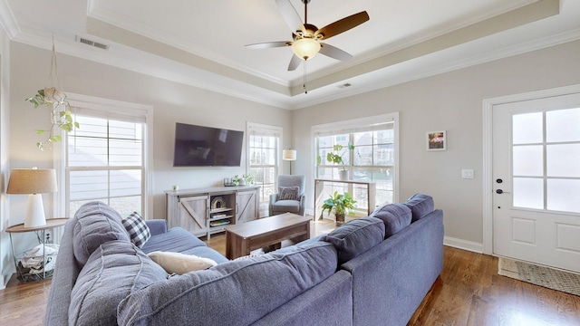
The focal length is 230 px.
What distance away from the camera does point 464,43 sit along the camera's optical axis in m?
2.76

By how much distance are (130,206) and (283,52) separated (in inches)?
127

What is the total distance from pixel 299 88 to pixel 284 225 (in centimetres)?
296

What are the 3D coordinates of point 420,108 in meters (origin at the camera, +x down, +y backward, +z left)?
(-0.86, -3.60, -2.05)

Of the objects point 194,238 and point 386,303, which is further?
point 194,238

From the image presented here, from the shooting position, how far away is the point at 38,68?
269 cm

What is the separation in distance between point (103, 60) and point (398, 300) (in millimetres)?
4242

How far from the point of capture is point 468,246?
3.18m

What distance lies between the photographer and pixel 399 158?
3.85 m

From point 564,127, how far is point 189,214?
15.9 feet

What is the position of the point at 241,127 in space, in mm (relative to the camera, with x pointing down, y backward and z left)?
(-726, -4664, 983)

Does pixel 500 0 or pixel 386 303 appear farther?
pixel 500 0

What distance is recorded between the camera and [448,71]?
3.33m

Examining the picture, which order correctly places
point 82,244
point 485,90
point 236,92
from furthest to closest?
1. point 236,92
2. point 485,90
3. point 82,244

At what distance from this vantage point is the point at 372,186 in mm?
3938

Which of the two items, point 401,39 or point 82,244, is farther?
point 401,39

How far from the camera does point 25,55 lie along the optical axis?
262 centimetres

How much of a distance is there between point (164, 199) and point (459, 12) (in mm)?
4647

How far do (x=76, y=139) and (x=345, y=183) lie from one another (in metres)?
4.27

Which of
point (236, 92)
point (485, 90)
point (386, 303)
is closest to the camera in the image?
point (386, 303)

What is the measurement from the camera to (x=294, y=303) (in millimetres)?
856

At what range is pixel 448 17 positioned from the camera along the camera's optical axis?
2646 mm

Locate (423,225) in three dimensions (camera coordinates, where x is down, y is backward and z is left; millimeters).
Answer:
(528, -1930, -1121)
